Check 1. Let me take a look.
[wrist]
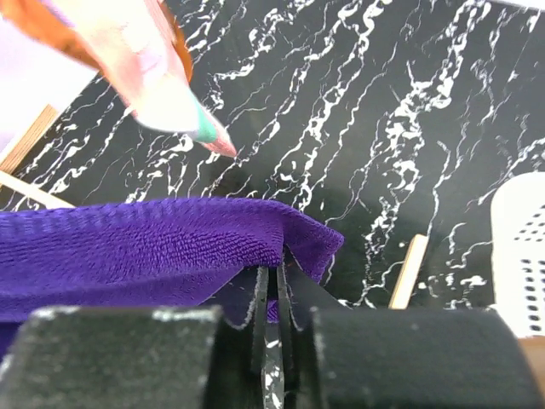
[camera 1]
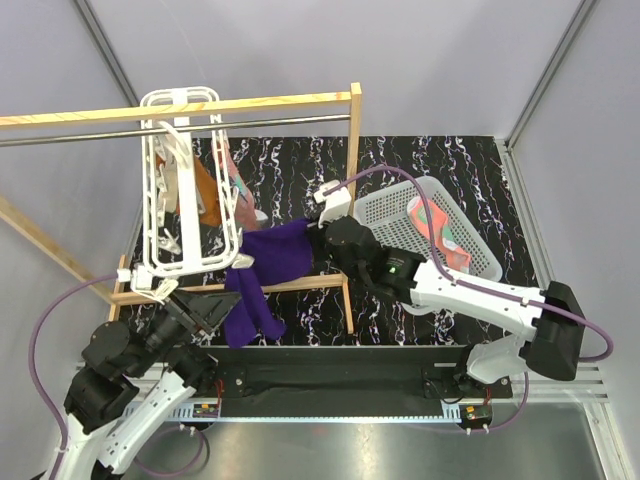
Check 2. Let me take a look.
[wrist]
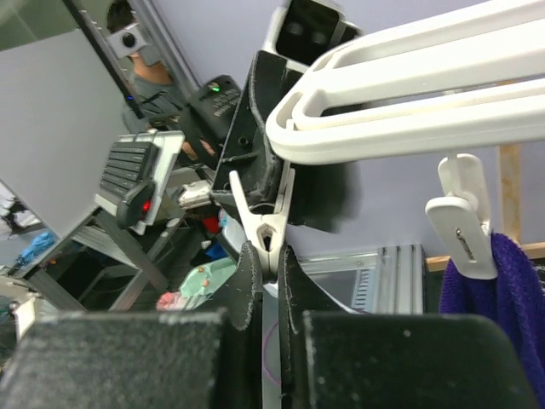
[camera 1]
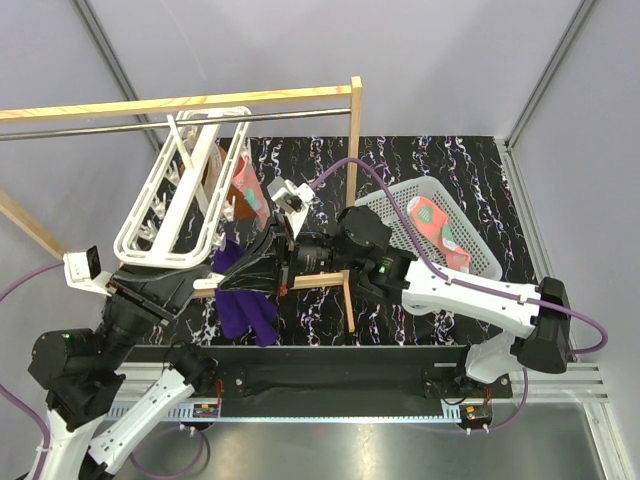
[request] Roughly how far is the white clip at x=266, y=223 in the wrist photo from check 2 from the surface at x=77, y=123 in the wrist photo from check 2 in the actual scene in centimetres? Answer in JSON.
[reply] {"estimate_cm": 230.7}
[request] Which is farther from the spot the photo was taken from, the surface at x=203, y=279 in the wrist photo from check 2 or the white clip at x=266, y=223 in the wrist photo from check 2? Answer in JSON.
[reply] {"estimate": "surface at x=203, y=279 in the wrist photo from check 2"}
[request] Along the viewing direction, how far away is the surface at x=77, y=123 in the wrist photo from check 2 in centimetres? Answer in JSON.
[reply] {"estimate_cm": 203.2}
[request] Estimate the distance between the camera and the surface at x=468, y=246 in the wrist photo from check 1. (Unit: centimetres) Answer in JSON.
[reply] {"estimate_cm": 36.6}
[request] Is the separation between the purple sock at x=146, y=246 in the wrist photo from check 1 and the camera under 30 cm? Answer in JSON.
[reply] {"estimate": true}
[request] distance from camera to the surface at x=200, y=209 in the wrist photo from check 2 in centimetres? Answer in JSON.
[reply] {"estimate_cm": 137.9}
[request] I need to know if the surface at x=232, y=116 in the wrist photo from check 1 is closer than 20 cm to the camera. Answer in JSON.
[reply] {"estimate": false}
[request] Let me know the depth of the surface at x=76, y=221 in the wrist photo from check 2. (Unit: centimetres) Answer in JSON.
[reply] {"estimate_cm": 196.1}
